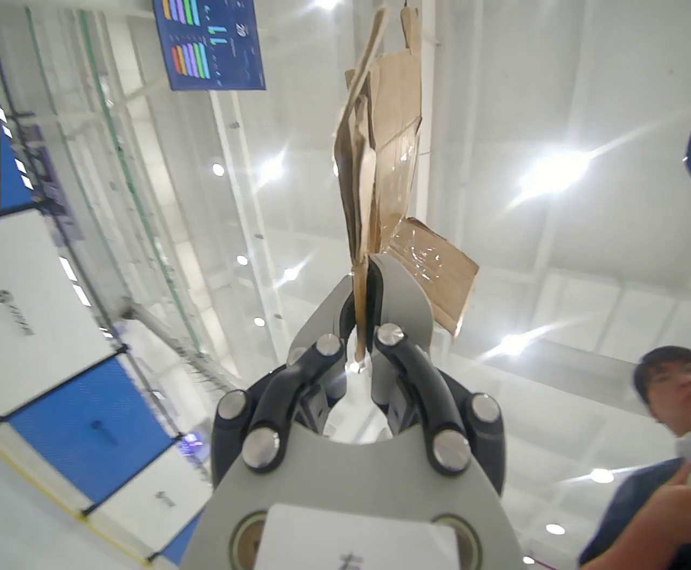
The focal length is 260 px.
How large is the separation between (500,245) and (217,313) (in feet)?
17.965

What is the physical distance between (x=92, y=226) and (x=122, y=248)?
23.21 inches

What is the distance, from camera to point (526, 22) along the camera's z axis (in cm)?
275.1

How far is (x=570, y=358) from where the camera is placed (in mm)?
3777

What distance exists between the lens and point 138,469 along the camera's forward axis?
275.1 centimetres

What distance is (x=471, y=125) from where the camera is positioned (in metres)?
3.426

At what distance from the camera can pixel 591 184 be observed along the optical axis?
9.867ft

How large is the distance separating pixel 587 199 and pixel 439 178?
183.1 centimetres

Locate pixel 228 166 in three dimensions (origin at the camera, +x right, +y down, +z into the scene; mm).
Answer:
(-2194, -1789, 4474)

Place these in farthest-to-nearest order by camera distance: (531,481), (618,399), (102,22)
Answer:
(531,481)
(618,399)
(102,22)

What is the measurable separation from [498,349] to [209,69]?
18.829 ft

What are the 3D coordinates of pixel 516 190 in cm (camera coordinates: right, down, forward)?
(219.5, -103.4, 346.7)

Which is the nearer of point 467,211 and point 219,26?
point 219,26

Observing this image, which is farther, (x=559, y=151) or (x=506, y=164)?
(x=506, y=164)

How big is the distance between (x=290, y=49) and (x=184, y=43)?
184.6 centimetres

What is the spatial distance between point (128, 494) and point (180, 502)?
0.904 metres

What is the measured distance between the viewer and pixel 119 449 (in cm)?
254.5

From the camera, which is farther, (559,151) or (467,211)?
(467,211)

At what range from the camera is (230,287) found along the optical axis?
5.466 metres

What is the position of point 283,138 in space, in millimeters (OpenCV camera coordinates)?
(-1235, -2283, 4531)

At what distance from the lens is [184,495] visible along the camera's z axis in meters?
3.333

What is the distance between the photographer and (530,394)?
161.77 inches

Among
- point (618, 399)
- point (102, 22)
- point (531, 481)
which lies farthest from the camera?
point (531, 481)
